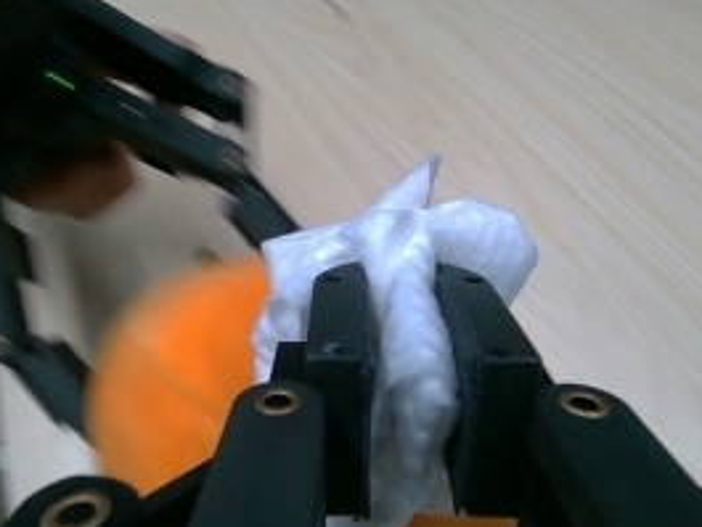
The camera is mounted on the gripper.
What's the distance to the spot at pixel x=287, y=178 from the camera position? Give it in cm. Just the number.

31.1

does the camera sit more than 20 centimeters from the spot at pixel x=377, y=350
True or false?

False.

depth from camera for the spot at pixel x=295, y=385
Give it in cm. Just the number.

6.9

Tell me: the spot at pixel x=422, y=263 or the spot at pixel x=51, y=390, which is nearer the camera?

spot at pixel x=422, y=263

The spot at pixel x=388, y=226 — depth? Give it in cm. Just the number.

11.1

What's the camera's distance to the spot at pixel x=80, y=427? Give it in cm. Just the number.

14.8

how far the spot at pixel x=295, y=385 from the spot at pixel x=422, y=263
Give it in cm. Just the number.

3.9

